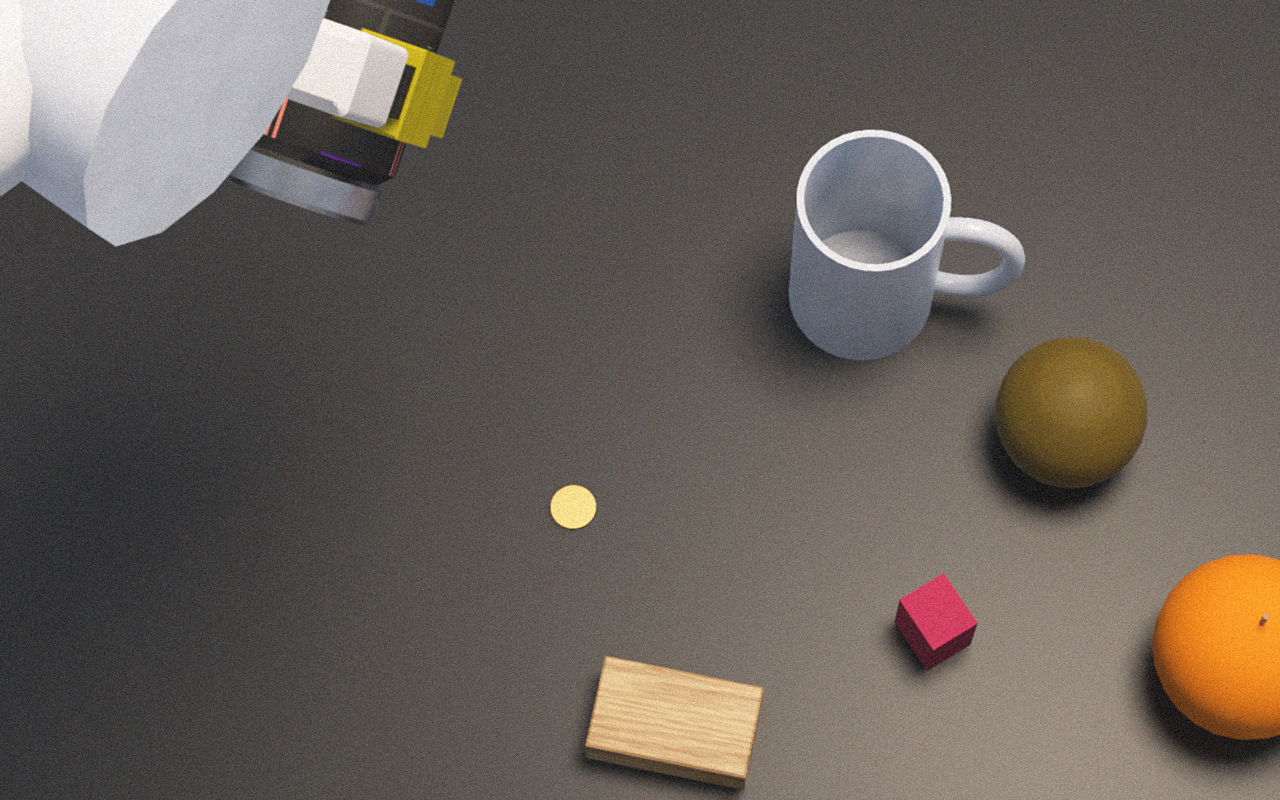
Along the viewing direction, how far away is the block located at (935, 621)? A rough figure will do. 4 ft
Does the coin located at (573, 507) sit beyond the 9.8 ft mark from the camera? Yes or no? No
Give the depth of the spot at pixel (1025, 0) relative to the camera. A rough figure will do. 5 ft
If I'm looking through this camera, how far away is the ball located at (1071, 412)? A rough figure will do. 4 ft
